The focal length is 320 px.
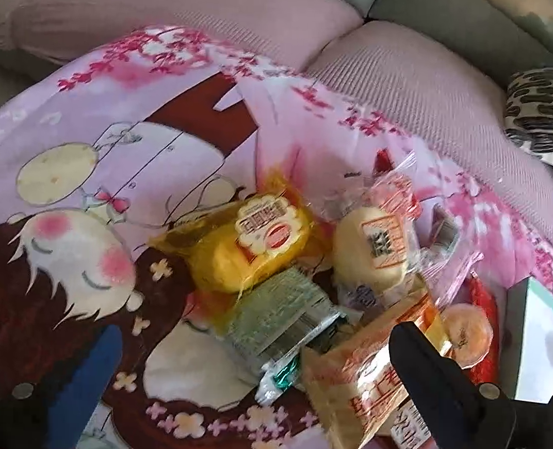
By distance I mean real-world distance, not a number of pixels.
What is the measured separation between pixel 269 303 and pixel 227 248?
4.0 centimetres

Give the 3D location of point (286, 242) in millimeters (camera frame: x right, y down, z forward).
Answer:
(6, 10, 178)

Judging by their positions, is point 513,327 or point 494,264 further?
point 494,264

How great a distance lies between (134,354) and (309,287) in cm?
11.0

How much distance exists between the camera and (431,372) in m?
0.077

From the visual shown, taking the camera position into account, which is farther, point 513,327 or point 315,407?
point 513,327

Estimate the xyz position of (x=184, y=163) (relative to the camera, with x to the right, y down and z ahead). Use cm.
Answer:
(-6.9, -4.6, 22.8)

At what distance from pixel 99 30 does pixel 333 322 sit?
61.9cm

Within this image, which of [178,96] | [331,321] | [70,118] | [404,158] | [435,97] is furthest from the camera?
[435,97]

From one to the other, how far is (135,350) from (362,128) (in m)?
0.300

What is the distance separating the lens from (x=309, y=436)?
0.161 meters

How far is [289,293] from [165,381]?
3.53 inches

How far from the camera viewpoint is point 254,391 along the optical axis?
170mm

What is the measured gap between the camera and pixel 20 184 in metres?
0.180

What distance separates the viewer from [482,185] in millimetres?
348

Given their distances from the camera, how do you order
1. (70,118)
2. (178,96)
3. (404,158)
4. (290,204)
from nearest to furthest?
1. (290,204)
2. (70,118)
3. (178,96)
4. (404,158)

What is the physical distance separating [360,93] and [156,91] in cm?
27.9

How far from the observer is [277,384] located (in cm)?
14.8

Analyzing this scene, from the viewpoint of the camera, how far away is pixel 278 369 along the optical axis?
0.146 meters

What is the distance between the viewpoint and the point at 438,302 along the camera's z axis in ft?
0.668

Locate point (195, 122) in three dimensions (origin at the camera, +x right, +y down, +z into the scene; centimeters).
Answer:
(-6.8, -8.7, 25.3)

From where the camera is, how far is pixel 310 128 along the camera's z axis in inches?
11.73

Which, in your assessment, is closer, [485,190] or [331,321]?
[331,321]
